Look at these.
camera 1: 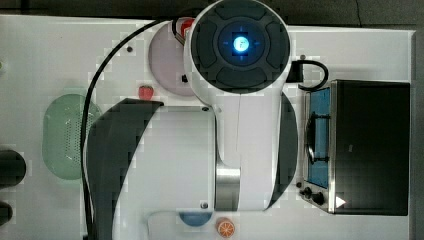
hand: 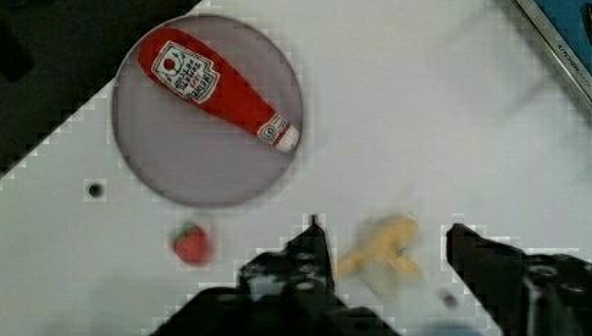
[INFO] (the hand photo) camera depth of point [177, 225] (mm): 566
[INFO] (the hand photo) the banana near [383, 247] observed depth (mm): 577
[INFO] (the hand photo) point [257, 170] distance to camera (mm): 561
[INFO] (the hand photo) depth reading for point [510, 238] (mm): 588
